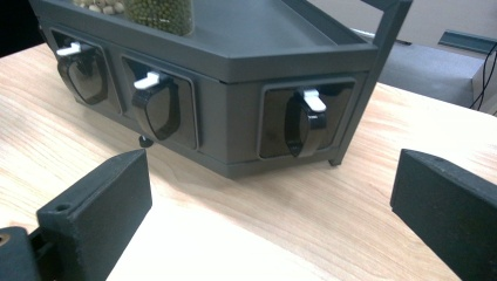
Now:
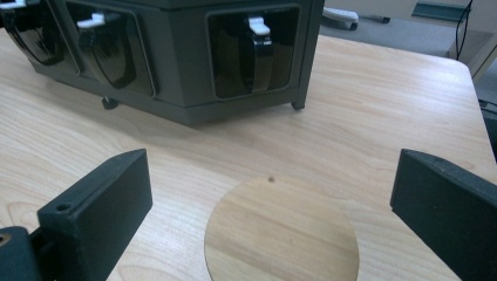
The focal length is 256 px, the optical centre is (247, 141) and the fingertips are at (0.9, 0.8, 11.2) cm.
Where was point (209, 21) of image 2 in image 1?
[266, 94]
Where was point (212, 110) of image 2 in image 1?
[252, 166]
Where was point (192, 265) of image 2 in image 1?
out of view
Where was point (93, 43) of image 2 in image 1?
[146, 102]
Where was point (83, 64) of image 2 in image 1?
[126, 106]
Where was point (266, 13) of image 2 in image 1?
[321, 86]
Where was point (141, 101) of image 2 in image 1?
[180, 148]
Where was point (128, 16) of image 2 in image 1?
[183, 79]
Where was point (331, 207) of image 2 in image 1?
out of view
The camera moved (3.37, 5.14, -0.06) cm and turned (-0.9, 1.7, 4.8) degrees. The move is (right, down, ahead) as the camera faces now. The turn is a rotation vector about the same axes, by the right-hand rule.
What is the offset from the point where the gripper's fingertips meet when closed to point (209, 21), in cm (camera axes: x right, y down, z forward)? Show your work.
Same point in image 1: (266, 94)
Lens distortion: small
Without the rotation = (266, 94) rotated by (0.9, -1.7, -4.8) degrees = (254, 89)
Parallax in y = 89 − 21 = 68 px
Pixels from centre = 89 − 141 = -52 px
Depth = (focal length × move down − pixels from centre × move ahead) / parallax = (256 × 5.14 − (-52) × (-0.06)) / 68 = (1315.84 − 3.12) / 68 = 1312.72 / 68 = 19.3 cm
Right of the camera = (x − centre x) × depth / focal length = (209 − 247) × 19.3 / 256 = -2.9 cm
Down from the camera = (y − centre y) × depth / focal length = (21 − 141) × 19.3 / 256 = -9.0 cm
Offset = (right, down, depth) − fingertips = (-2.9, -9.0, 19.3) − (0.9, 0.8, 11.2) = (-3.8, -9.8, 8.1) cm
Between the fingers? no
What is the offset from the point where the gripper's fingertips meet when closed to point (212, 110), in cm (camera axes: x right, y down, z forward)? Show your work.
Same point in image 1: (252, 166)
Lens distortion: small
Without the rotation = (252, 166) rotated by (0.9, -1.7, -4.8) degrees = (246, 162)
Parallax in y = 162 − 110 = 52 px
Pixels from centre = 162 − 141 = 21 px
Depth = (focal length × move down − pixels from centre × move ahead) / parallax = (256 × 5.14 − 21 × (-0.06)) / 52 = (1315.84 − (-1.26)) / 52 = 1317.1 / 52 = 25.3 cm
Right of the camera = (x − centre x) × depth / focal length = (212 − 247) × 25.3 / 256 = -3.5 cm
Down from the camera = (y − centre y) × depth / focal length = (110 − 141) × 25.3 / 256 = -3.1 cm
Offset = (right, down, depth) − fingertips = (-3.5, -3.1, 25.3) − (0.9, 0.8, 11.2) = (-4.4, -3.9, 14.1) cm
Between the fingers? no
